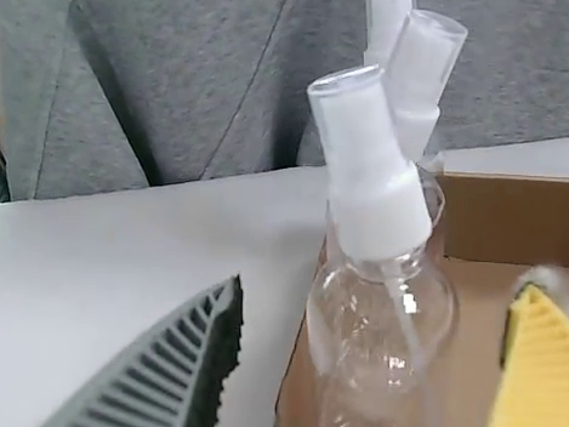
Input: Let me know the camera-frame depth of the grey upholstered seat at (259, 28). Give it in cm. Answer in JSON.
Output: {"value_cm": 31.5}
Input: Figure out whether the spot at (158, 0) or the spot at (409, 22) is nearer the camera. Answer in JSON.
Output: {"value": "spot at (409, 22)"}
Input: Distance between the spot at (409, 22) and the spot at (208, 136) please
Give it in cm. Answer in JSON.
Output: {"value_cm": 20.9}
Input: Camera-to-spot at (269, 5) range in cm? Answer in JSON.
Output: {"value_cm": 30.7}
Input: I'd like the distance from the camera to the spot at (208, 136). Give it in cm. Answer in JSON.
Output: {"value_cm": 35.4}
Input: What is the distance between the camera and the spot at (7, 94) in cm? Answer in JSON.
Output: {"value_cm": 33.4}
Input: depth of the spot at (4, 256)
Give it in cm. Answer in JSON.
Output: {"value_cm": 31.8}
